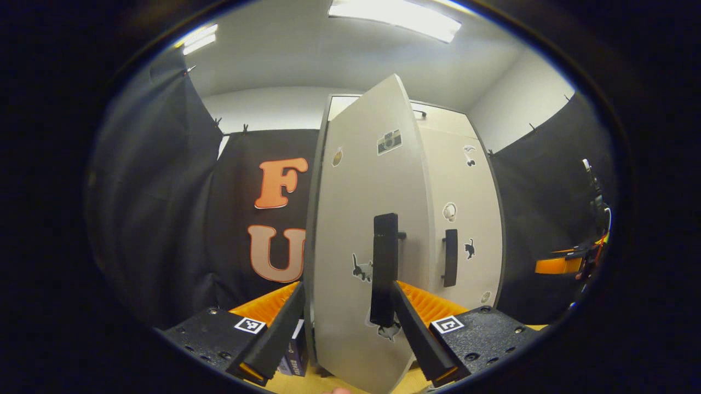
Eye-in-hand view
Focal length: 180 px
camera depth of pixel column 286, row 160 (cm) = 86.6
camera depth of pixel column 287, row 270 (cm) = 67.9
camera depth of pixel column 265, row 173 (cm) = 82.1
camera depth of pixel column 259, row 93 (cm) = 211.1
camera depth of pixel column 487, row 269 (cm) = 31.3
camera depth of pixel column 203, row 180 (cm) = 61.5
